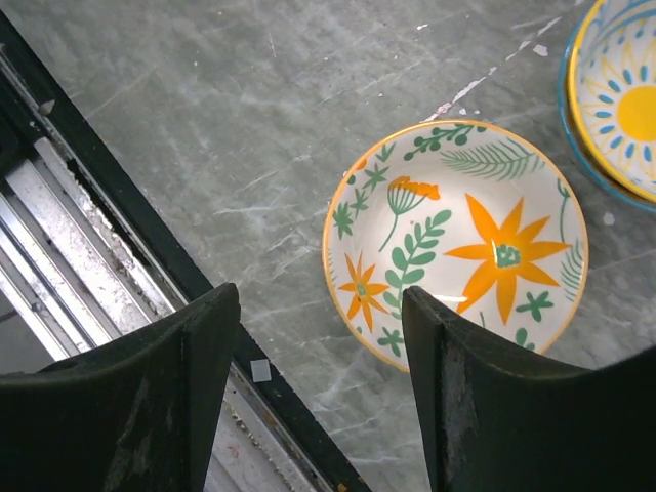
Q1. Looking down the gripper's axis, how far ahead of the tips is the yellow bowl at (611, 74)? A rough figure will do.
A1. Close to 13cm.

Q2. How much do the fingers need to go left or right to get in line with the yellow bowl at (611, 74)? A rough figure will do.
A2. Roughly 16cm to the right.

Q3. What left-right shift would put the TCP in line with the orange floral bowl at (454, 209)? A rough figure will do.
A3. Looks like 7cm to the right.

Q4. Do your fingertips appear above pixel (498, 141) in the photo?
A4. No.

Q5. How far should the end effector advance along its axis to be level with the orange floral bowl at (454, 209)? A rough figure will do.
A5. The orange floral bowl at (454, 209) is 8cm ahead.

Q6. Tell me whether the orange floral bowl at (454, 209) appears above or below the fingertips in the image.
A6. In the image, the orange floral bowl at (454, 209) is above the fingertips.

